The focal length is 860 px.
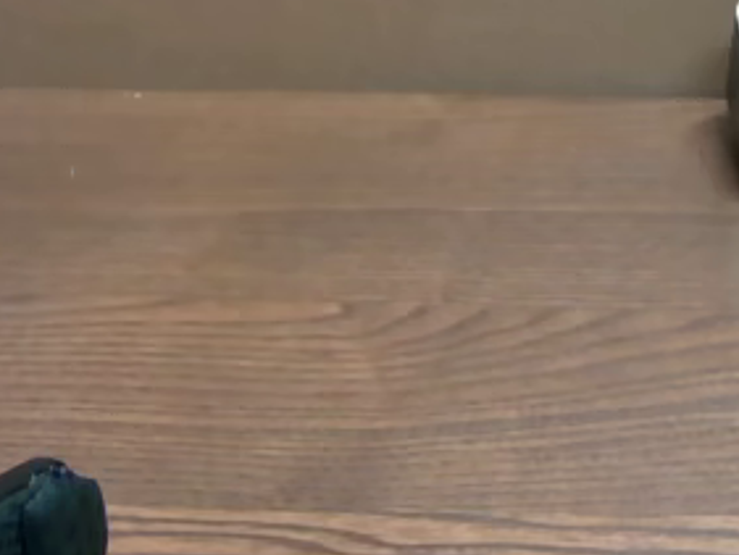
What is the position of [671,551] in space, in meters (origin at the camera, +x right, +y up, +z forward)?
(0.104, -0.094, 0.288)

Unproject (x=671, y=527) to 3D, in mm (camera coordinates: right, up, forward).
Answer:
(106, -88, 294)

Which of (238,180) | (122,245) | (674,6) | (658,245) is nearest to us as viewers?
(658,245)

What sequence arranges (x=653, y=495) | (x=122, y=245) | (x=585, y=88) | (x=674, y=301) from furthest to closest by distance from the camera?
(x=585, y=88) > (x=122, y=245) > (x=674, y=301) > (x=653, y=495)

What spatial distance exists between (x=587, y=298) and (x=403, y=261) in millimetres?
97

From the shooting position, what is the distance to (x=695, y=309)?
39.2 centimetres

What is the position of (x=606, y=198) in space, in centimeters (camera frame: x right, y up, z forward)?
(13.7, 4.5, 48.0)

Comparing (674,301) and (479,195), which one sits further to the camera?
(479,195)

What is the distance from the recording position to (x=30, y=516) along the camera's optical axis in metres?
0.093

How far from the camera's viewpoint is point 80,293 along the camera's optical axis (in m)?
0.442

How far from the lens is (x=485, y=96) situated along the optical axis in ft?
2.022

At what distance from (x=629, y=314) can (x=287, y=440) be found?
0.167 meters

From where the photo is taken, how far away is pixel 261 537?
0.311 meters

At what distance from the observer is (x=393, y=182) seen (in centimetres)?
51.5

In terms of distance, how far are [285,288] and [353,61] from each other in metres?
0.275

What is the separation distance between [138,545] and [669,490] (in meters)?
0.188

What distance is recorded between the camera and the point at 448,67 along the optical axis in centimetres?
63.2

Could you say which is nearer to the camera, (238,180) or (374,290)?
(374,290)

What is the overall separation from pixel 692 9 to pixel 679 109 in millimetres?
71

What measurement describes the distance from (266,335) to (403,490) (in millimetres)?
114

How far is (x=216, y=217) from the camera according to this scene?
494mm

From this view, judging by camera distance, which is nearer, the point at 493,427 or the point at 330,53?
the point at 493,427

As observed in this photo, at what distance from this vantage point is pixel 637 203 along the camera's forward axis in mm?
475
